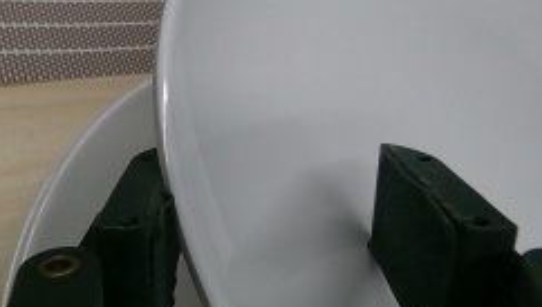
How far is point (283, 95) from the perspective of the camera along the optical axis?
0.128 m

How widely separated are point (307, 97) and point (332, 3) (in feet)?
0.149

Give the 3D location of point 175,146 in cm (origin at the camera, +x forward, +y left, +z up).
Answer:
(9.3, 1.8, 0.1)

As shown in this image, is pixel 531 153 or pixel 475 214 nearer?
pixel 475 214

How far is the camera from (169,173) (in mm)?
90

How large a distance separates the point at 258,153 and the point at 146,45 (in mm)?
107

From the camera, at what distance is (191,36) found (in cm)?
11.3

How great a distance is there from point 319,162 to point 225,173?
30mm

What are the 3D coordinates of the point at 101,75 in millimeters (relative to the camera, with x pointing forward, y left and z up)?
(178, 63, 29)

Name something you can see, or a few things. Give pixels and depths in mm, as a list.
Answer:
- held plate [393,61]: 169 mm

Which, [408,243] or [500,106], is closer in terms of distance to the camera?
[408,243]

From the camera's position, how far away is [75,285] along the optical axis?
0.064 meters

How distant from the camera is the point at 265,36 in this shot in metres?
0.133

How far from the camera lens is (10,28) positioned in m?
0.171

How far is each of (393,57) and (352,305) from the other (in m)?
0.099

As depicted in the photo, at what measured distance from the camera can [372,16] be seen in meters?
0.171

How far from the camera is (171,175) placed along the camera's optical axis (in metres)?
0.090

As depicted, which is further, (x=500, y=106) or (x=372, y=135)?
(x=500, y=106)
